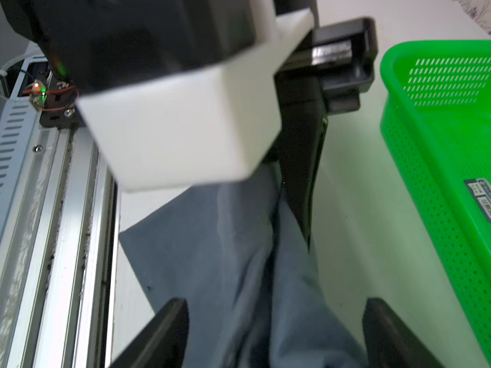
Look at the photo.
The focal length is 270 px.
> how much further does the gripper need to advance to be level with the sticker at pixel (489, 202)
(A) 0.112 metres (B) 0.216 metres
B
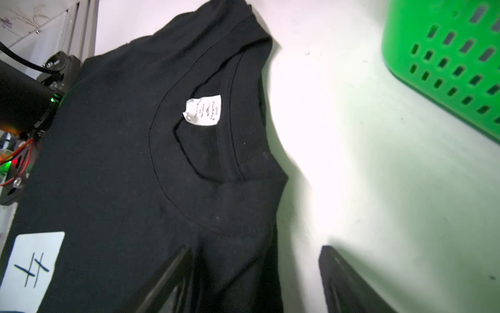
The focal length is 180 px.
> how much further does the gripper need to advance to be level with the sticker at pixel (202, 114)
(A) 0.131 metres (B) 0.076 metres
B
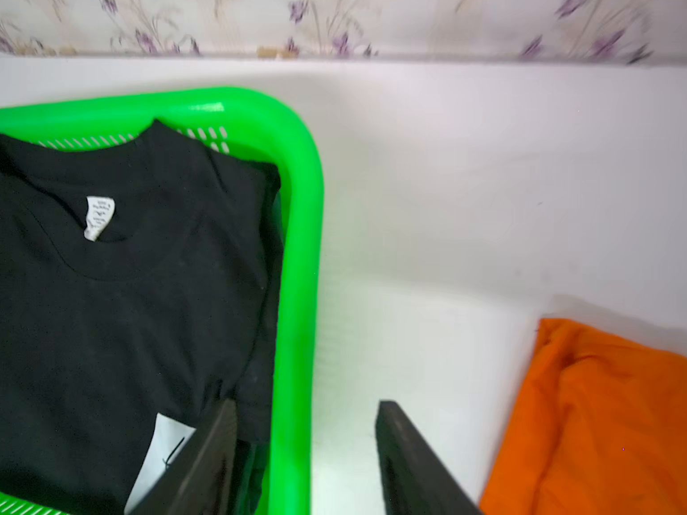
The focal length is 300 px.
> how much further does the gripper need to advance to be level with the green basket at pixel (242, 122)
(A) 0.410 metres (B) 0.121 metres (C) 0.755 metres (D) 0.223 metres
B
